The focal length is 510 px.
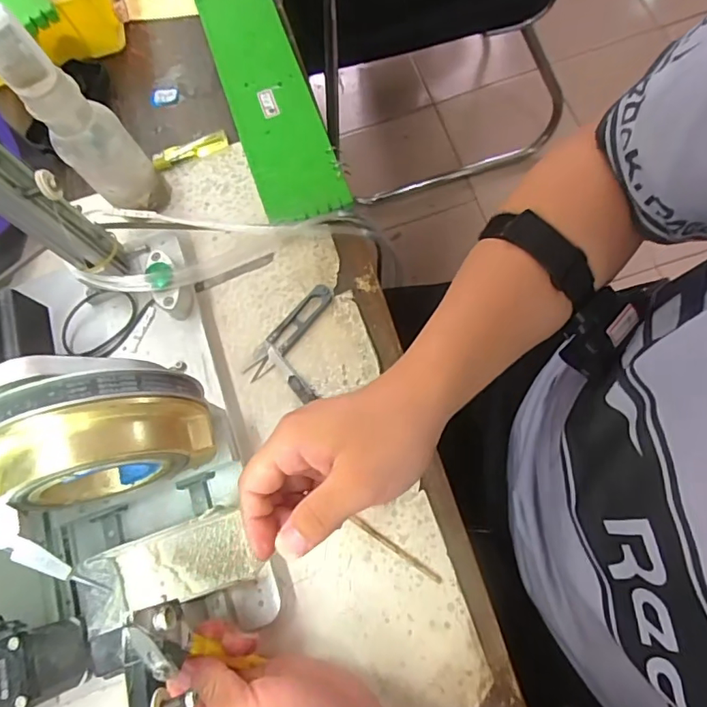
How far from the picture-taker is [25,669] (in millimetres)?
293

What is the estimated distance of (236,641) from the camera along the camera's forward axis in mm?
321

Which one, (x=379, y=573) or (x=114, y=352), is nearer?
(x=379, y=573)

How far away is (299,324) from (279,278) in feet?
0.167

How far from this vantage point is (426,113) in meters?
1.263

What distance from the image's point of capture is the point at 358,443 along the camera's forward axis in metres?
0.279

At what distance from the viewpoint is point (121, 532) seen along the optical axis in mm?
393

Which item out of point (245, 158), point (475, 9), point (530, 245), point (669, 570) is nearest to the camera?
point (669, 570)

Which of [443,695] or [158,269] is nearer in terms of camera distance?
[443,695]

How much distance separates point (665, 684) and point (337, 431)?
0.239m

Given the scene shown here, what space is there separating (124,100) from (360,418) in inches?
18.79

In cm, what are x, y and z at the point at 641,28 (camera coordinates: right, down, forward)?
(70.0, -79.0, 123.3)

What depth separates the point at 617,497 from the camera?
31.2 cm

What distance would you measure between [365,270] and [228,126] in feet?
0.724

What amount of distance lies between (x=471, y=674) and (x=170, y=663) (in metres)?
0.209

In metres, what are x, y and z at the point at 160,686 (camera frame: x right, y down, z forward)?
(-0.101, 0.174, 0.267)

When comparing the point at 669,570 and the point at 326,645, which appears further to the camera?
the point at 326,645

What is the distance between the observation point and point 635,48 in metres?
1.242

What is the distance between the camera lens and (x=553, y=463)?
383mm

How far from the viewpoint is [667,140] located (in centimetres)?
28.2

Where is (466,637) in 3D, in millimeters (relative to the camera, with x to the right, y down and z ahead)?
(81, 203, 361)

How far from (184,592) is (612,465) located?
30.8cm

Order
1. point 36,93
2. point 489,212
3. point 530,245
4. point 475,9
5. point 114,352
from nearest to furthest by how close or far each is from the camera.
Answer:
1. point 530,245
2. point 36,93
3. point 114,352
4. point 475,9
5. point 489,212
